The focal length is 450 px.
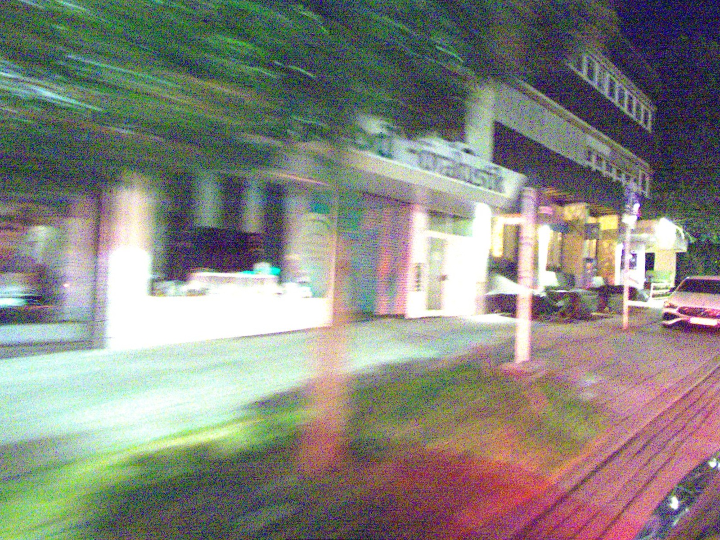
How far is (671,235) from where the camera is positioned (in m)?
22.2

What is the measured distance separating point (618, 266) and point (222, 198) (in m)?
19.2

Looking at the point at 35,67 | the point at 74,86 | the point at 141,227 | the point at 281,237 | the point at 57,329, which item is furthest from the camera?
the point at 281,237

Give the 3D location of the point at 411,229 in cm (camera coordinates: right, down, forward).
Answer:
(127, -97, 1131)

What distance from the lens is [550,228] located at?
18944 mm

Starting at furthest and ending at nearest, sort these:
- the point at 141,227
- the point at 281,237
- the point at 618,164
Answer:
the point at 618,164
the point at 281,237
the point at 141,227

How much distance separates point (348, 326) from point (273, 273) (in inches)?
73.5

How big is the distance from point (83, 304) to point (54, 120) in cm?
566

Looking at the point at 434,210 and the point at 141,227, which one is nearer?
the point at 141,227

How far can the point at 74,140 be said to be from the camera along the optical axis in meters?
1.45

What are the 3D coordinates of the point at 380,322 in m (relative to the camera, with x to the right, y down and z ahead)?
(0.44, 1.10, 9.84)

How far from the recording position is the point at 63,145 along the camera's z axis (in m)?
1.51

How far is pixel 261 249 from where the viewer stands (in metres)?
8.97

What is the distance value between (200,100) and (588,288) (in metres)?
16.9

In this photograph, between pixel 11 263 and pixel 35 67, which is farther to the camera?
pixel 11 263

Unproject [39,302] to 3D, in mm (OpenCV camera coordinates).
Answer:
(-4587, 444, 6101)

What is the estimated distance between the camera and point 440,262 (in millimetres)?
12187

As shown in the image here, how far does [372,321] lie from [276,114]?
851cm

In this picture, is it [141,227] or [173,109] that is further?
[141,227]

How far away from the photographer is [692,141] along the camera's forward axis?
2527 cm

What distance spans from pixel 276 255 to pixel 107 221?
11.4 feet

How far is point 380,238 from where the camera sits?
1208 centimetres

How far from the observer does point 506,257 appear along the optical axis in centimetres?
1587
